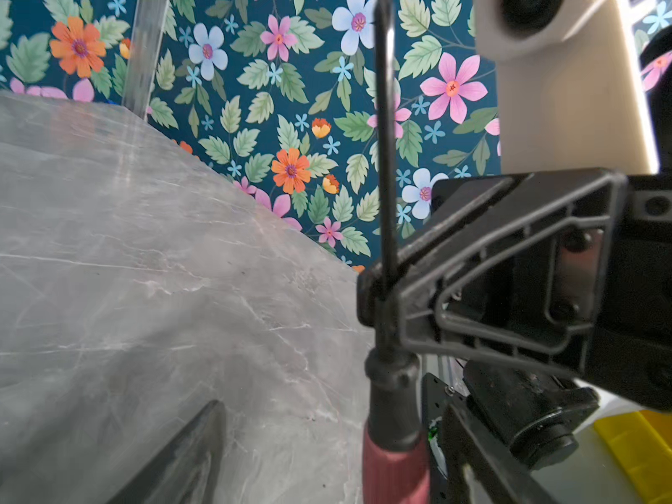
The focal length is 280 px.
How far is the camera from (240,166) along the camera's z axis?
57.0 centimetres

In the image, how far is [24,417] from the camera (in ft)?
0.555

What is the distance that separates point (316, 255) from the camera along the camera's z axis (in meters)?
0.504

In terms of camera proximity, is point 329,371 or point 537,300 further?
point 329,371

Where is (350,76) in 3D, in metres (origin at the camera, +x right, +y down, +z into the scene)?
(0.024, -0.273, 0.470)

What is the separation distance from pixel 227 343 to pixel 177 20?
0.560 meters

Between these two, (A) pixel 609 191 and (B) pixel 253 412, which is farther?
(B) pixel 253 412

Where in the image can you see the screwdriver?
[391, 383]

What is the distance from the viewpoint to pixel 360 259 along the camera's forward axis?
56.7cm

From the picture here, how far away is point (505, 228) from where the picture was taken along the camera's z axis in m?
0.080

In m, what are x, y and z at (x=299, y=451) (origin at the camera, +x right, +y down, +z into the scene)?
(-0.030, 0.156, 0.234)

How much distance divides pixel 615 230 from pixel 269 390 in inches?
10.36

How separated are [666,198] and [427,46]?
1.470 ft

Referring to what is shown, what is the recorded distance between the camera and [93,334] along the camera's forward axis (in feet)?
0.737

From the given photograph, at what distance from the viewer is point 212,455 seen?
8.3cm

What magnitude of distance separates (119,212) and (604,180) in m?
0.430

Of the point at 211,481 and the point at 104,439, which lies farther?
the point at 104,439

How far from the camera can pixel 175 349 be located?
0.248 m
